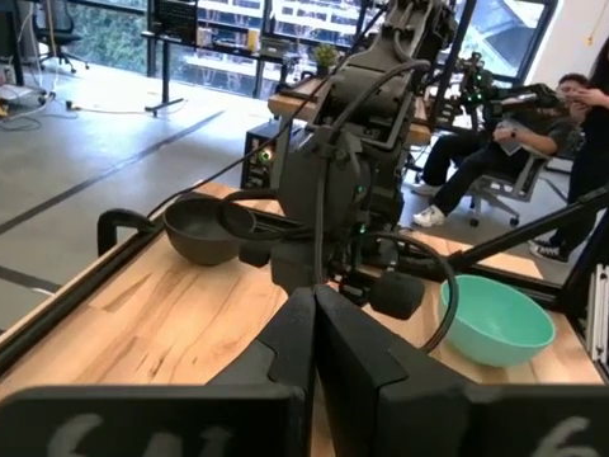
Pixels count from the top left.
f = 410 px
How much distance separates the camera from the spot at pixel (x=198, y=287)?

The spot at pixel (x=198, y=287) sits about 61.5 cm away.

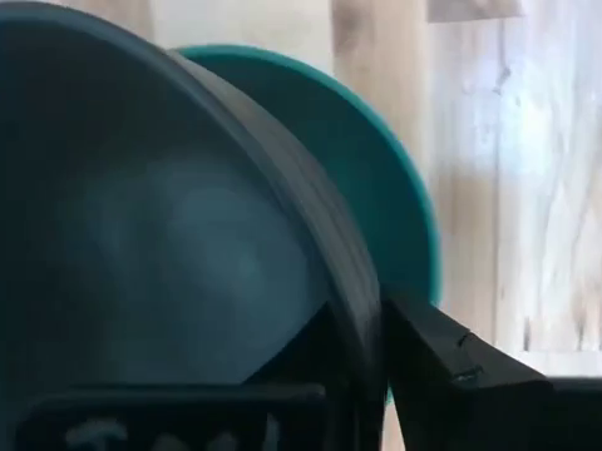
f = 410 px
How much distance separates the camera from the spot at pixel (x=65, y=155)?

The spot at pixel (x=65, y=155) sits about 12.7 cm away.

